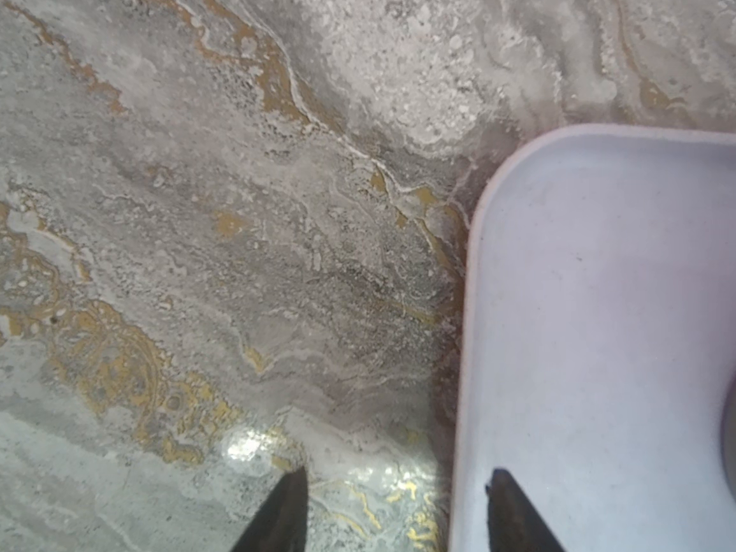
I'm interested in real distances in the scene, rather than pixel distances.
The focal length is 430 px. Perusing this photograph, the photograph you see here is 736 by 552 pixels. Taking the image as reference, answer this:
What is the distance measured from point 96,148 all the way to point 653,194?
0.17 m

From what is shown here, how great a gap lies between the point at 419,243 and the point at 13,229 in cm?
12.3

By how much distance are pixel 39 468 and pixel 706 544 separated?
20.9cm

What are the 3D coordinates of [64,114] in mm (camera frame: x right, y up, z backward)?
(-91, 46, -133)

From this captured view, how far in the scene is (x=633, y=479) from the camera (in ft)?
0.44

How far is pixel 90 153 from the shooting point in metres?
0.13

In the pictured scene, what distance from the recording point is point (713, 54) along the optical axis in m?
0.12

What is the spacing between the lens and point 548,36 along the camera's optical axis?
0.13 m

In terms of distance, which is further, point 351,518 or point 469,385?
point 351,518

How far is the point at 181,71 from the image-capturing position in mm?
131

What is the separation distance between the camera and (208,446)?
0.14 metres

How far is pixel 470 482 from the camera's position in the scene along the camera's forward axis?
0.435 ft

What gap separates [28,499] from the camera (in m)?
0.14

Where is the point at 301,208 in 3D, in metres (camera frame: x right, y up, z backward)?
(-0.020, 0.020, -0.133)

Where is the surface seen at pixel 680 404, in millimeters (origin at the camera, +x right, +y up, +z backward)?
(99, -37, -130)

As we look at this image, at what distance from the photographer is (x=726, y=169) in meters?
0.12

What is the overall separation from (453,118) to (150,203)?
9.6 centimetres

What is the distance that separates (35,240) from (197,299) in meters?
0.05

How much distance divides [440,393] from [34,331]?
0.12 meters
